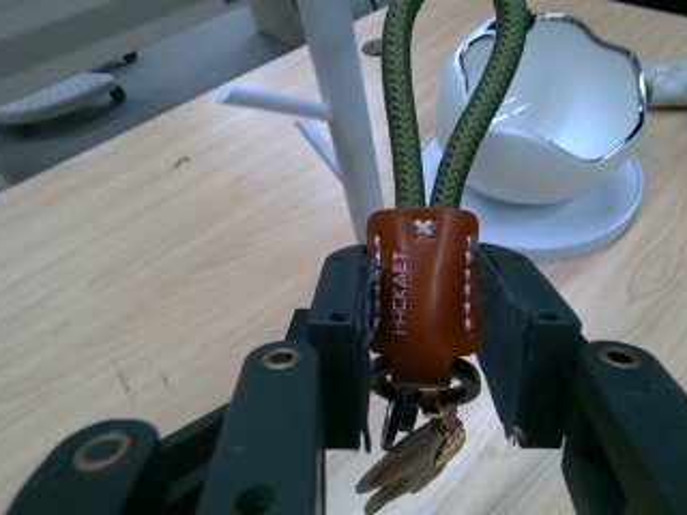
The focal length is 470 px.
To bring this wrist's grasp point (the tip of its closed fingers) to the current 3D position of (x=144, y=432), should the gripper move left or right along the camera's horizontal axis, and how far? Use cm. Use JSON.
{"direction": "left", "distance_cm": 4.4}

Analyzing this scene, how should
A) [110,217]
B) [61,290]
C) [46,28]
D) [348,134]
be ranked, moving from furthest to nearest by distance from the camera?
[46,28] > [110,217] > [61,290] > [348,134]

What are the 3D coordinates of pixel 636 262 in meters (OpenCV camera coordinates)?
(0.191, 0.003, 0.289)

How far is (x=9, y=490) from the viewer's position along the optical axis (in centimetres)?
26.0

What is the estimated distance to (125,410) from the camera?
27.9 cm

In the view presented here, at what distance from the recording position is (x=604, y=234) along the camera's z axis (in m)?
0.29

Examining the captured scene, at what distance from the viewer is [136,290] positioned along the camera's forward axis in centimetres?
34.3

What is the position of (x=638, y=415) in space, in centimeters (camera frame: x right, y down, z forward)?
(3.8, 2.0, 5.6)

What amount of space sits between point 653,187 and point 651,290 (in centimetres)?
10.0

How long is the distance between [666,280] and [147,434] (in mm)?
315

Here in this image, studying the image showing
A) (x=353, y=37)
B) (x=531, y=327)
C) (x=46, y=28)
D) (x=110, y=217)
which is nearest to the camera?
(x=531, y=327)

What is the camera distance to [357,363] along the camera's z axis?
0.251ft

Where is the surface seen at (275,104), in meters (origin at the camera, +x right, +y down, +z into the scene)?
(-0.026, -0.060, 0.183)

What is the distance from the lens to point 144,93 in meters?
2.08

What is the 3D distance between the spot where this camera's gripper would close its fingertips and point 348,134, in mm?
122

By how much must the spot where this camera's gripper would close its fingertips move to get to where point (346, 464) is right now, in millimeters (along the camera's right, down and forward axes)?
(-16, 98, 124)

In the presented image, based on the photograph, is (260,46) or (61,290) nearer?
(61,290)

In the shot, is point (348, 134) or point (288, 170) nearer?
point (348, 134)

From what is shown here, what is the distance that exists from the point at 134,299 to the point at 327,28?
0.24m

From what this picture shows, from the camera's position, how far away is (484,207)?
32.6 centimetres

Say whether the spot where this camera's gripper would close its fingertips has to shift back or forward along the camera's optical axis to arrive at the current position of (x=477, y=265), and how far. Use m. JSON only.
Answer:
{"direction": "back", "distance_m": 0.018}

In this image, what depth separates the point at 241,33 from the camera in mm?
2364

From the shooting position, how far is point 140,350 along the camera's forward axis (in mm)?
306

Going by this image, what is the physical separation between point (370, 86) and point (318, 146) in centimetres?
26.2

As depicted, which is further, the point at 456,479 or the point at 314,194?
the point at 314,194

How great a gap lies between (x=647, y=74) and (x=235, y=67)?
79.33 inches

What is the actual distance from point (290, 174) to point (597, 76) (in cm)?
24.7
